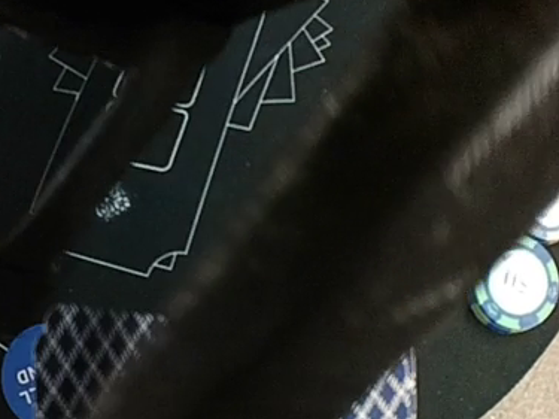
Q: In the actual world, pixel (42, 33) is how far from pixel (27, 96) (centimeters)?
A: 19.8cm.
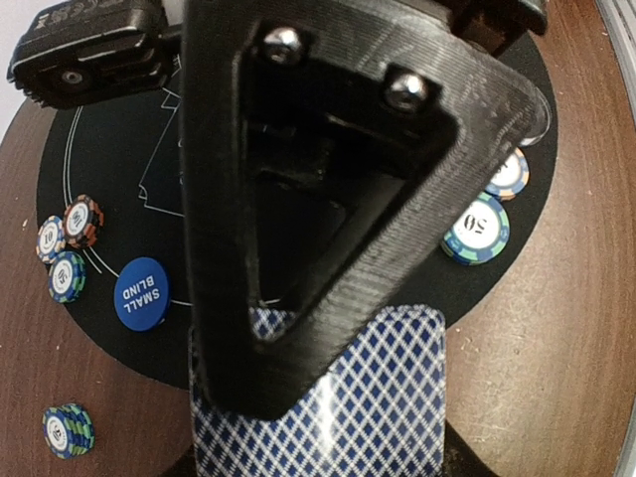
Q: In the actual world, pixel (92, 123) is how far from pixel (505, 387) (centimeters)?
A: 38.9cm.
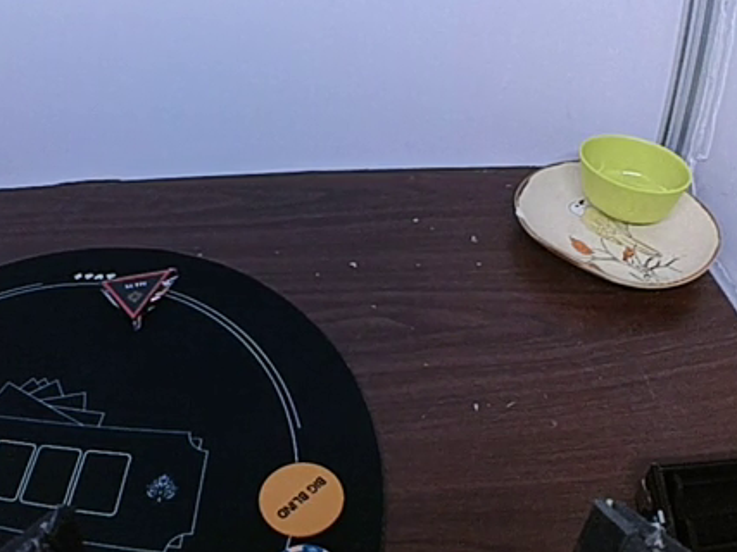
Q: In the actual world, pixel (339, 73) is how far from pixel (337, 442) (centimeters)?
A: 37.0cm.
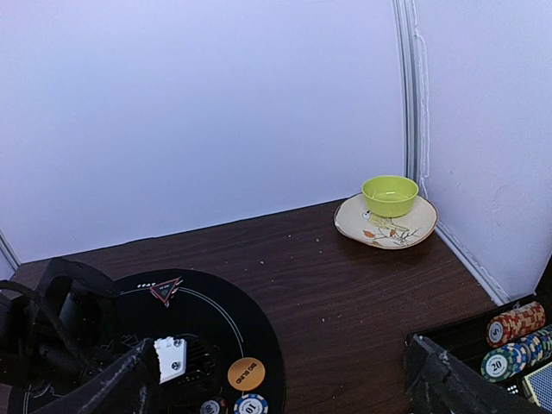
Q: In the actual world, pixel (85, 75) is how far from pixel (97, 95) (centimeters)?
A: 5.4cm.
